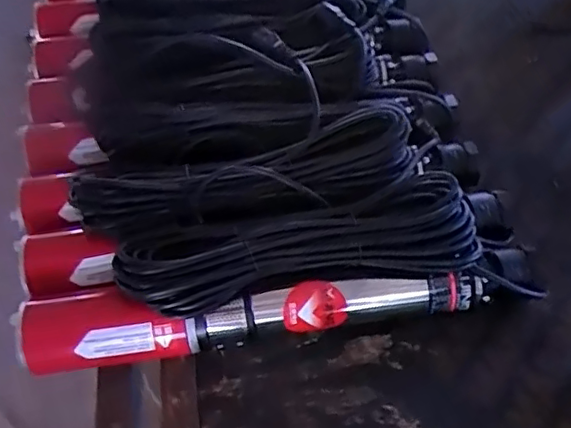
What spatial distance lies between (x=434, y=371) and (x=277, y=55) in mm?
421

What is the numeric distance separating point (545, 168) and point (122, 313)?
0.58 m

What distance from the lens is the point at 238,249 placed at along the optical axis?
22.64 inches

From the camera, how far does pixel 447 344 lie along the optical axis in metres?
0.63

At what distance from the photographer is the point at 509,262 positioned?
24.45 inches

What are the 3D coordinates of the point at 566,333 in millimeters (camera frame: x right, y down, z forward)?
(301, 128, 625)

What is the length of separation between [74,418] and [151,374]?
0.47 m

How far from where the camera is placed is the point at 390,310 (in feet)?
2.01

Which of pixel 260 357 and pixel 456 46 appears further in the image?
pixel 456 46

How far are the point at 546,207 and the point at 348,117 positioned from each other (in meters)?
0.30

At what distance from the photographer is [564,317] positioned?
2.081 feet

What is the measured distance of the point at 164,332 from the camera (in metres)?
0.57

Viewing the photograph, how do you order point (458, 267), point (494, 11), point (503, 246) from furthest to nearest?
point (494, 11), point (503, 246), point (458, 267)

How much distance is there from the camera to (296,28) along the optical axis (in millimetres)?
770

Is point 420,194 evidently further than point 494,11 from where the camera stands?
No

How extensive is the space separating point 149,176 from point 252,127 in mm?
128

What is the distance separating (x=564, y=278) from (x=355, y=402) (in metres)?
0.28

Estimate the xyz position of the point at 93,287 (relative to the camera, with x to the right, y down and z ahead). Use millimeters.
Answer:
(-195, 75, 606)

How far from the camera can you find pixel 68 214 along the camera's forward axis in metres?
0.64

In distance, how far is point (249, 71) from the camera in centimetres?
71.0

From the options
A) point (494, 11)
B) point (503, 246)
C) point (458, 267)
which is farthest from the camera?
point (494, 11)

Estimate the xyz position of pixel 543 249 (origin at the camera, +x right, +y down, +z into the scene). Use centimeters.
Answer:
(29.7, 4.1, 67.3)
